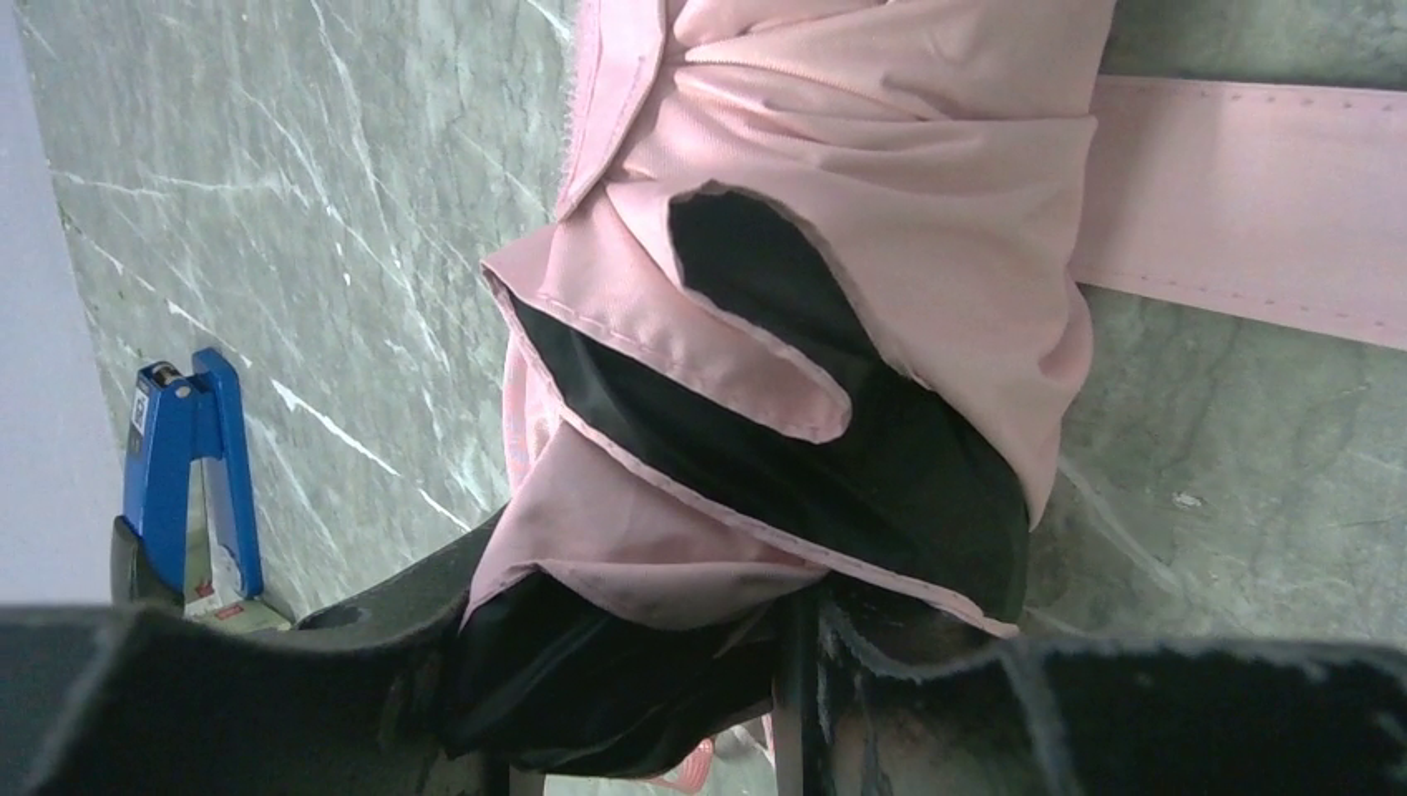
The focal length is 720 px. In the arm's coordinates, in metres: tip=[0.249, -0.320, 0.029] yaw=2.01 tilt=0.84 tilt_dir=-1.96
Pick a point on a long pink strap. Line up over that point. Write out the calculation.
Long pink strap: at (1248, 174)
Spot straight below the gripper: (737, 453)
Gap right in the picture ≈ 0.086 m
Gap up in the picture ≈ 0.062 m
Picture right, in the arm's axes = (cos(yaw), sin(yaw)) = (cos(2.01), sin(2.01)) = (-0.425, 0.905)
Picture up, in the arm's axes = (-sin(yaw), cos(yaw)) = (-0.905, -0.425)
Move = gap right · picture right + gap up · picture up = 0.086 · (-0.425, 0.905) + 0.062 · (-0.905, -0.425) = (-0.093, 0.051) m
Goal = tip + move = (0.249, -0.320) + (-0.093, 0.051) = (0.156, -0.269) m
Distance to move = √((-0.093)² + 0.051²) = 0.106 m
Already lined up (within 0.02 m)? 0.106 ≥ 0.02, so no
